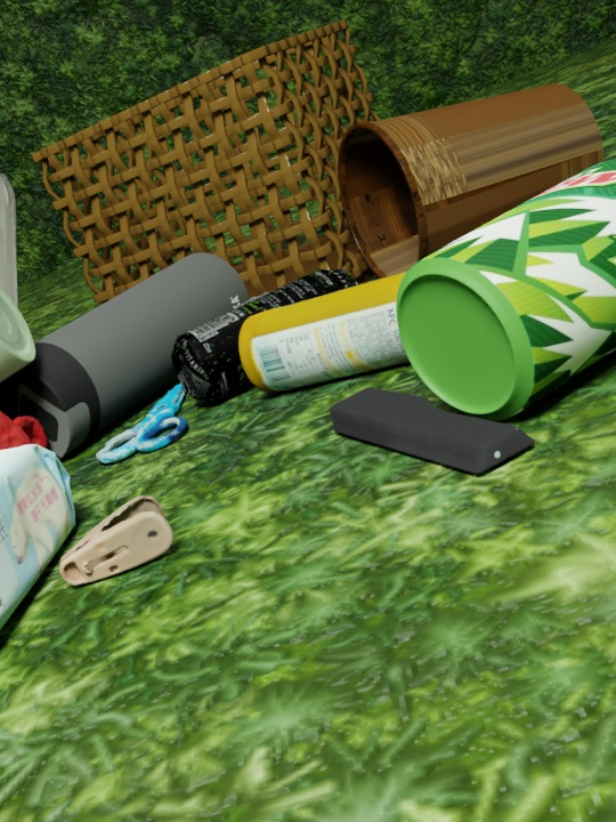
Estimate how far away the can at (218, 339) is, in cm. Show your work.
Opposite edges: (177, 378), (357, 283)
True span parallel to the image plane: about 14.3 cm
Apparent span = sqrt((357 - 177)^2 + (378 - 283)^2) = 204 px
Focal length: about 1050 px
Depth = focal length * true span / apparent span = 1050 * 14.3 / 204 = 73.6 cm
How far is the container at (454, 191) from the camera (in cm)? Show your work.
Opposite edges: (347, 223), (579, 95)
True span parallel to the image plane: about 21.0 cm
Apparent span = sqrt((579 - 347)^2 + (223 - 95)^2) = 265 px
Depth = focal length * true span / apparent span = 1050 * 21.0 / 265 = 83.2 cm
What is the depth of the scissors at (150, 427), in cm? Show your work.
Opposite edges: (98, 461), (185, 388)
True span parallel to the image plane: about 7.9 cm
Apparent span = sqrt((185 - 98)^2 + (461 - 388)^2) = 114 px
Depth = focal length * true span / apparent span = 1050 * 7.9 / 114 = 72.8 cm
